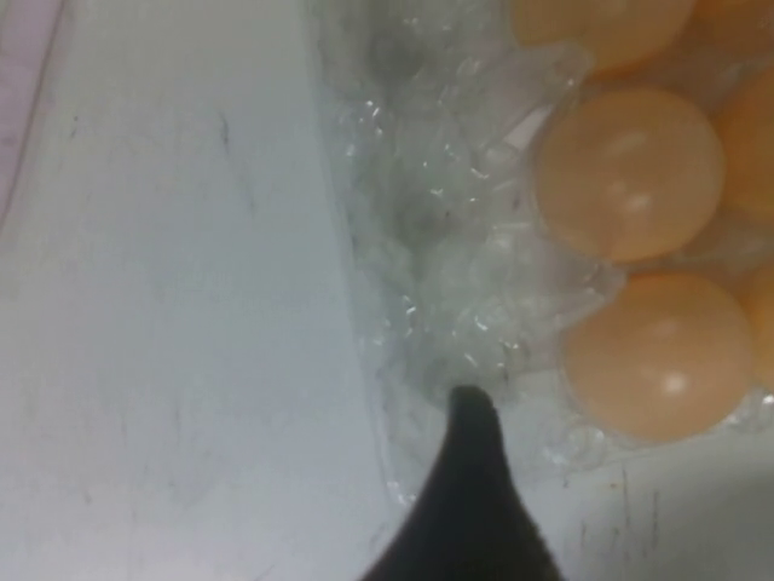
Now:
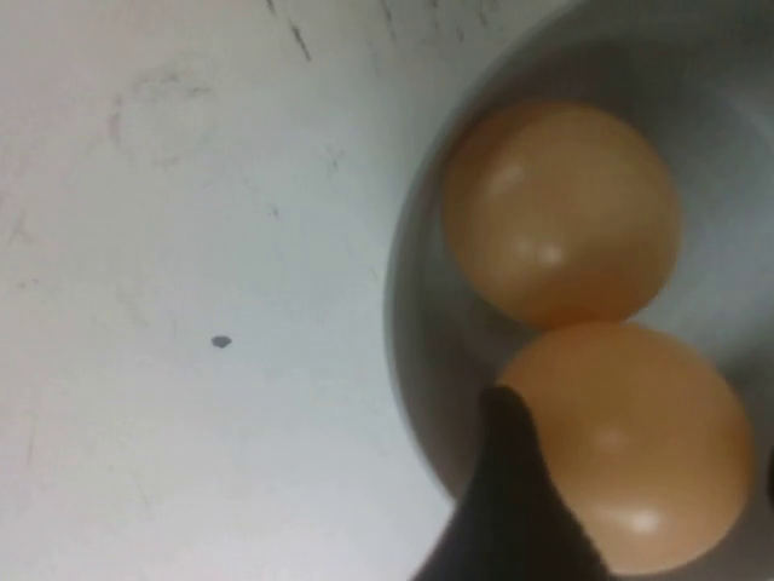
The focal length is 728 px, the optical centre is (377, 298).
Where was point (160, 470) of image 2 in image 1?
out of view
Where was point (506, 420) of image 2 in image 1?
on the gripper
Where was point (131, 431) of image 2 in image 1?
out of view
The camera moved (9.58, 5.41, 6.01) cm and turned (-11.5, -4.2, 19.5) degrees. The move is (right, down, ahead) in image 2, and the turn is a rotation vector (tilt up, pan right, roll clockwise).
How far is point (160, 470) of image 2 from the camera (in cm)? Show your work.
Same point in image 1: out of view, so can't triangulate
Depth by eye: about 19.1 cm
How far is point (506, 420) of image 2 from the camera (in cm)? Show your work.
Same point in image 1: it moves with the camera, so can't triangulate
Depth by eye: about 10.0 cm
